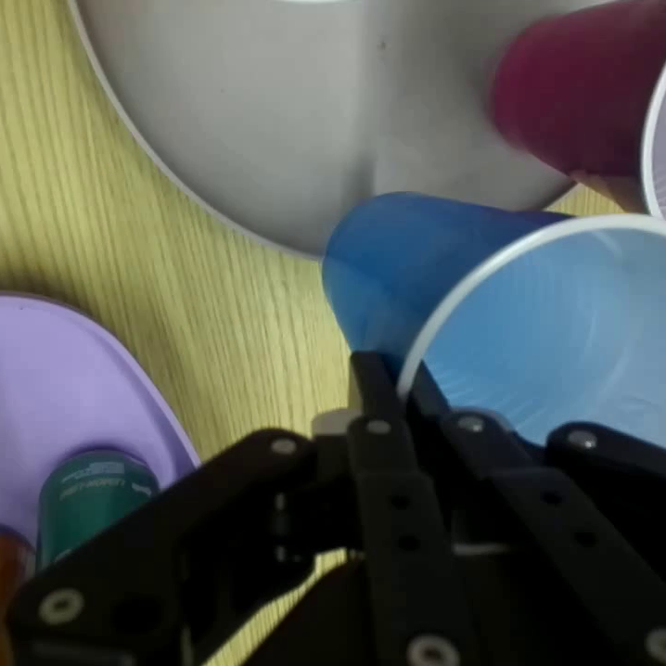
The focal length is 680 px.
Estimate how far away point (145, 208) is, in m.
0.282
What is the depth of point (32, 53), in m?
0.247
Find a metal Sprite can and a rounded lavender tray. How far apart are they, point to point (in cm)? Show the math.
Metal Sprite can: pixel (90, 500), depth ≈ 29.3 cm
Rounded lavender tray: pixel (26, 361), depth ≈ 29.4 cm
Difference in the image plane ≈ 6.6 cm
Depth difference = 29.4 - 29.3 = 0.1 cm
Total distance = √(difference in the image plane² + depth difference²) = √(6.6² + 0.1²) = 6.6 cm
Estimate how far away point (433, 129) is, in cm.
29.2
